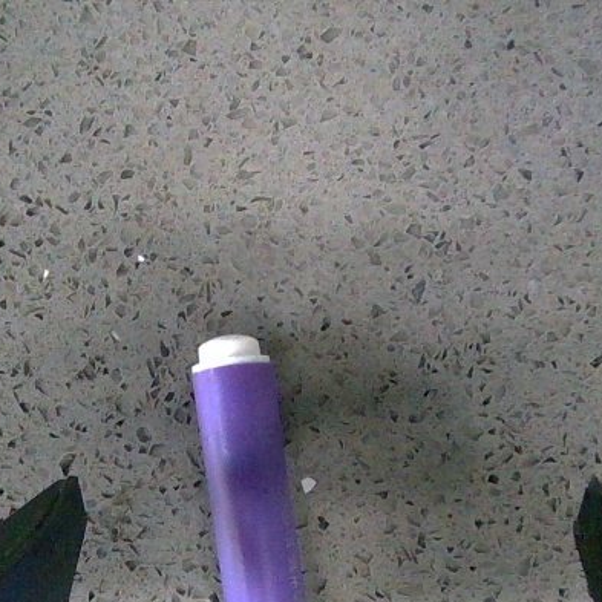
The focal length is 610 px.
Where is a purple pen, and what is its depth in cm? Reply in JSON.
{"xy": [253, 569], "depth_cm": 11.5}
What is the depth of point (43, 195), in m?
0.135
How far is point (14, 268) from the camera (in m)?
0.133
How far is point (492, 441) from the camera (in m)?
0.129
